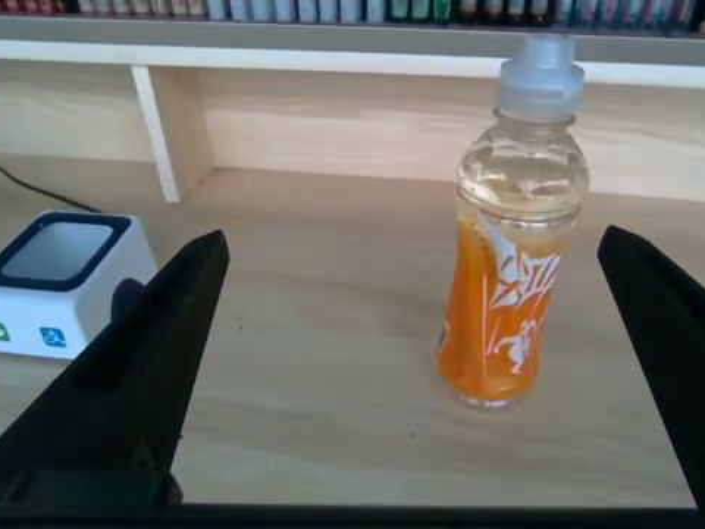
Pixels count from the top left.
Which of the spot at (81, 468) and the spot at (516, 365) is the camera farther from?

The spot at (516, 365) is further away.

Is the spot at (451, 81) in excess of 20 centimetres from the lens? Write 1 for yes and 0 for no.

1

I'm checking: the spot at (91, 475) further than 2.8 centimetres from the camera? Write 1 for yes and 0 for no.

1

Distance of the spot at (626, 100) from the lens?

Its depth is about 50.5 centimetres.

